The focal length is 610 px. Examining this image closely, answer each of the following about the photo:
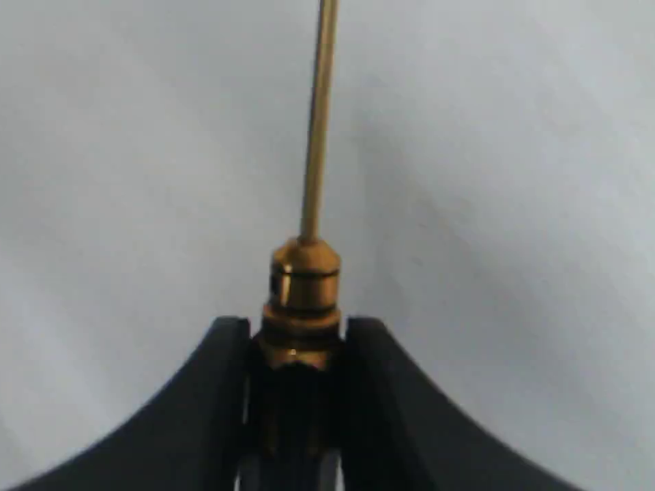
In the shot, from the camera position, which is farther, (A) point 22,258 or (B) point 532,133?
(A) point 22,258

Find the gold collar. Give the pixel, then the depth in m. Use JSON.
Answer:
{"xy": [302, 286], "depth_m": 0.102}

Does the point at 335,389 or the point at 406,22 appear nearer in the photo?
the point at 335,389

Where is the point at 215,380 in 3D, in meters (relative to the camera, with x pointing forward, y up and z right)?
(0.086, -0.019, -0.016)

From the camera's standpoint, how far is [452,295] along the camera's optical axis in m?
0.151

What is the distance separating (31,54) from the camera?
0.517 ft

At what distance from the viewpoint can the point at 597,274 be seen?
0.142 m

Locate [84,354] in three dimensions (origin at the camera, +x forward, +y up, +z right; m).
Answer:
(0.180, -0.033, -0.073)

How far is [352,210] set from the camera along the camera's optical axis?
150mm

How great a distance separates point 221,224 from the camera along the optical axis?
0.521ft

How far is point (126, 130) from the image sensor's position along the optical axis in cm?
15.7

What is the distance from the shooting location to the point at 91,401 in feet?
0.603

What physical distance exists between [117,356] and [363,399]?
11.0cm

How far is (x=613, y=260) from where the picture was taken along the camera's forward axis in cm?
14.1

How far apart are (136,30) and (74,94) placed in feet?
0.082

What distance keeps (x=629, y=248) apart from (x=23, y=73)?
15.6 cm

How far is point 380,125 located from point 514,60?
3.1 centimetres
